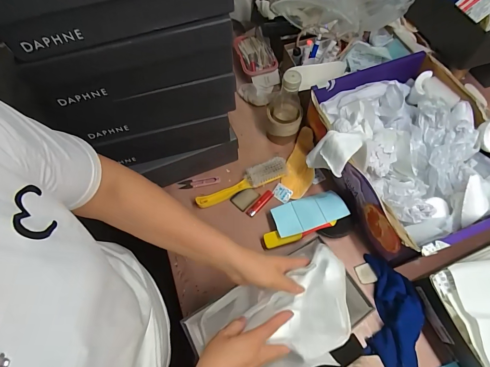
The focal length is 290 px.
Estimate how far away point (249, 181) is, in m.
0.679
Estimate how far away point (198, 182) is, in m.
0.717
